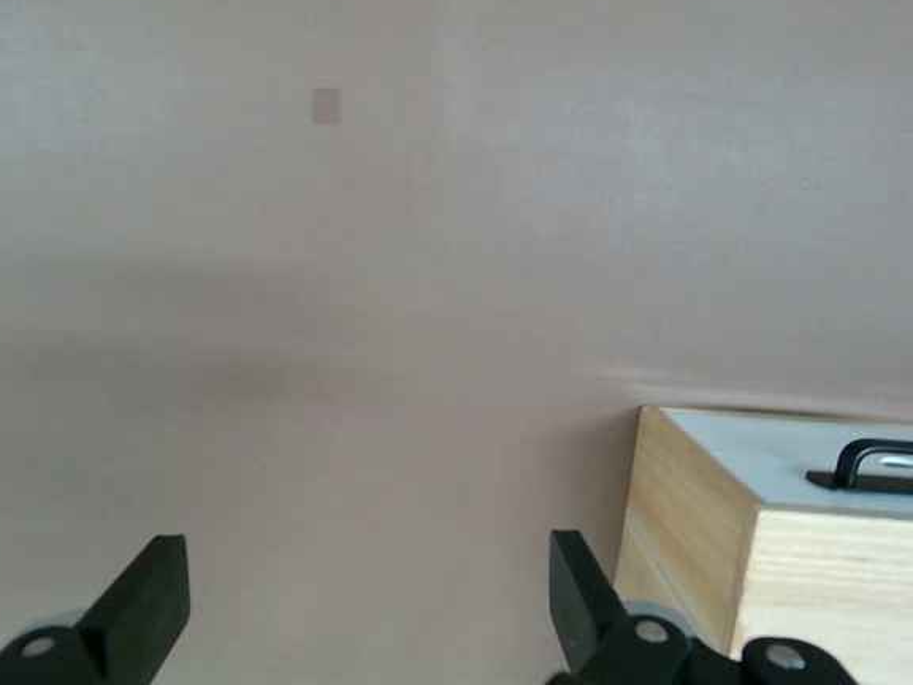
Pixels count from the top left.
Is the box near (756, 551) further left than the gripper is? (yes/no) No.
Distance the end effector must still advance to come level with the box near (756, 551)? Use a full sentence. Looking down the gripper's axis, the fingertips are behind the box near (756, 551) by 208 mm.
